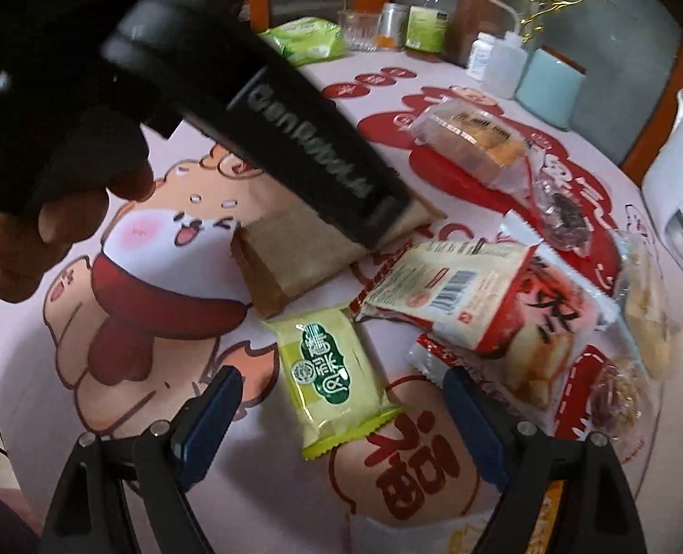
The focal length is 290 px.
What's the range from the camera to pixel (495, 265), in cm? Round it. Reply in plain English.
Relative to the camera, pixel (495, 265) sits at a depth of 12 cm.
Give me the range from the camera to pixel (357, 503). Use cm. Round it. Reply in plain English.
Pixel (357, 503) sits 10 cm from the camera.
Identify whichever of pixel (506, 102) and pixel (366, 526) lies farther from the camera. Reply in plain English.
Between pixel (506, 102) and pixel (366, 526), the object deeper in the scene is pixel (506, 102).
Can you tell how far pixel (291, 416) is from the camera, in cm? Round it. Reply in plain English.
In this image, the depth of pixel (291, 416) is roughly 12 cm.
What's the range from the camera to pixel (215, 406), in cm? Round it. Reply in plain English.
From where the picture was taken, pixel (215, 406) is about 9 cm away.
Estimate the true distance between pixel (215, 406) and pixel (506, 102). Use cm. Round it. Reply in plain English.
Straight-line distance, pixel (215, 406) to pixel (506, 102): 54 cm.
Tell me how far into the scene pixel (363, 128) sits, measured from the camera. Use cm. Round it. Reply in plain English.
The camera depth at pixel (363, 128) is 25 cm.
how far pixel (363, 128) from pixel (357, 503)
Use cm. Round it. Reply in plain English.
From pixel (363, 128) to pixel (357, 503) it is 29 cm.
